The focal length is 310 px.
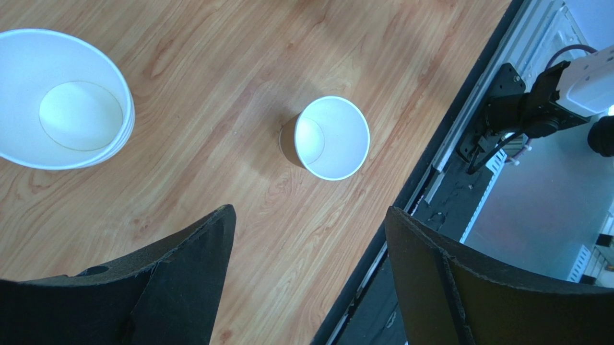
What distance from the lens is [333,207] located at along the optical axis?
436 mm

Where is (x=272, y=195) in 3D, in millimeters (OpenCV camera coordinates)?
(-49, 26, 399)

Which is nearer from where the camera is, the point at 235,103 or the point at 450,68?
the point at 235,103

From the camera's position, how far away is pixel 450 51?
20.04 inches

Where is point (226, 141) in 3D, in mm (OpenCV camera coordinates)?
(-101, -41, 371)

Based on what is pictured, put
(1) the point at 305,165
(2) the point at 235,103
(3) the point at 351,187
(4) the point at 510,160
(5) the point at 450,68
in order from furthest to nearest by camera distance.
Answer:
(4) the point at 510,160
(5) the point at 450,68
(3) the point at 351,187
(2) the point at 235,103
(1) the point at 305,165

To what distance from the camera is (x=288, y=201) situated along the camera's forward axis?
40.8 centimetres

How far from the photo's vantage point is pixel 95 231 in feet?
1.057

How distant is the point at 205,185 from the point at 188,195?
2.2 cm

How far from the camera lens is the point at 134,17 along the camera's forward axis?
32.5cm

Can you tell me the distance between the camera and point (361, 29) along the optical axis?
437mm

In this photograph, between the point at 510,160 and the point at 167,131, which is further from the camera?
the point at 510,160

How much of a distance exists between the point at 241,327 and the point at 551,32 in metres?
0.772

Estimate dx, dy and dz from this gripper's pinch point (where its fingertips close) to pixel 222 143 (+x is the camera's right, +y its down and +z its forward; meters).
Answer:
(-0.105, -0.057, 0.220)

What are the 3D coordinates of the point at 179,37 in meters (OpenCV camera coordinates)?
(-0.147, -0.154, 0.343)

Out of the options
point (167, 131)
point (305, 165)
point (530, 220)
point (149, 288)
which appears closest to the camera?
point (149, 288)

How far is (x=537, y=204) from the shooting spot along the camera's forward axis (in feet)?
2.030

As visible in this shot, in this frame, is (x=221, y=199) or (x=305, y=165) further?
(x=221, y=199)

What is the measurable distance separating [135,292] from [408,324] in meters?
0.093

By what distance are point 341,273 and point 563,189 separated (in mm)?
545

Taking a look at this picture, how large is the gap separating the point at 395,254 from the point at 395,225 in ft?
0.039

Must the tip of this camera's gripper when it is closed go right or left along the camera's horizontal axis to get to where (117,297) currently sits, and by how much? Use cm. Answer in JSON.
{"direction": "left", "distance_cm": 3.7}

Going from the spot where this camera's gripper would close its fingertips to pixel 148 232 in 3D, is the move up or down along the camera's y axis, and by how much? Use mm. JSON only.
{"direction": "down", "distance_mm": 44}

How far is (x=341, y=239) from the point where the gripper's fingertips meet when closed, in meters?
0.307

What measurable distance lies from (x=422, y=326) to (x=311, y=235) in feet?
1.078

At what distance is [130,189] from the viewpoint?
333 millimetres

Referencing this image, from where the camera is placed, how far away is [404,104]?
1.559 ft
